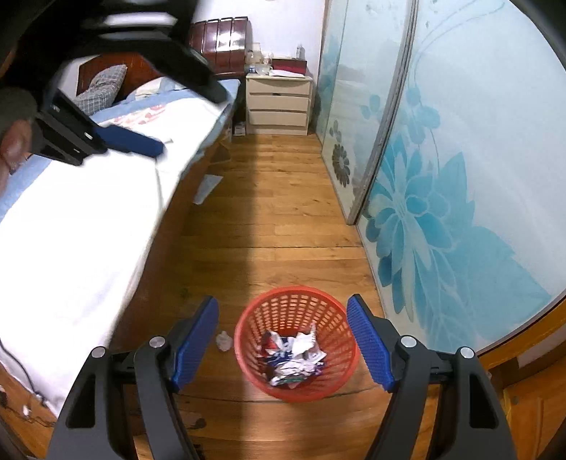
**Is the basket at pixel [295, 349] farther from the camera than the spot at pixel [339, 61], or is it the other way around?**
The spot at pixel [339, 61], I'd say.

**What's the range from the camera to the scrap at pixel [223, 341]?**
That's 67.5 cm.

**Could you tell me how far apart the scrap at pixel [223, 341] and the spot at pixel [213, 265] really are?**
Close to 33.6 cm.

